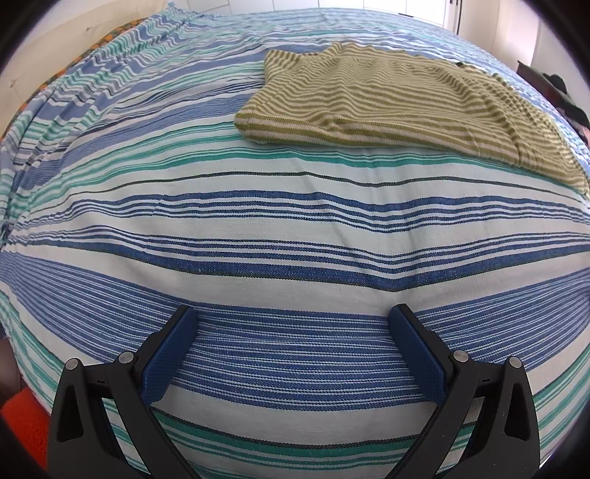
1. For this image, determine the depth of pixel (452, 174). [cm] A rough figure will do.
Roughly 11 cm
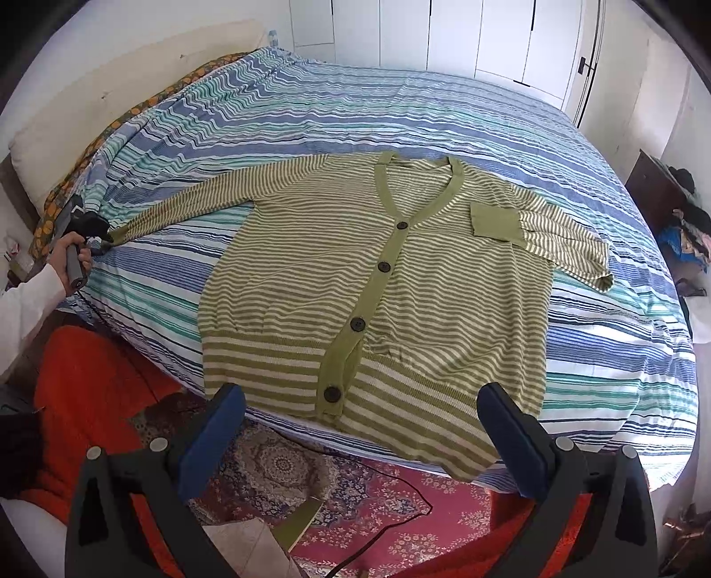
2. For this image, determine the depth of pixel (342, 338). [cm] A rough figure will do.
Roughly 27 cm
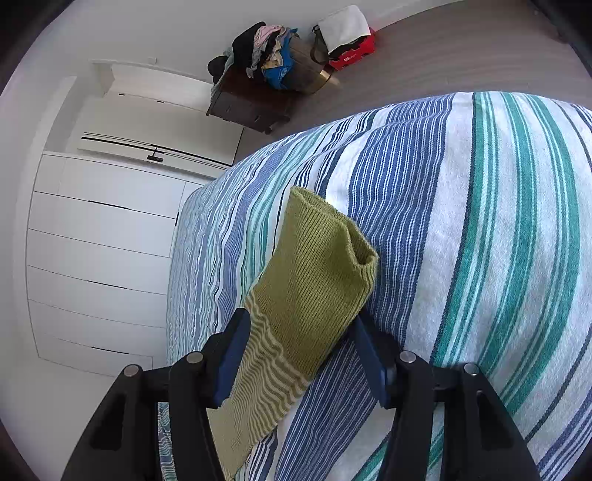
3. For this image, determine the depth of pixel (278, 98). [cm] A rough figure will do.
Roughly 120 cm
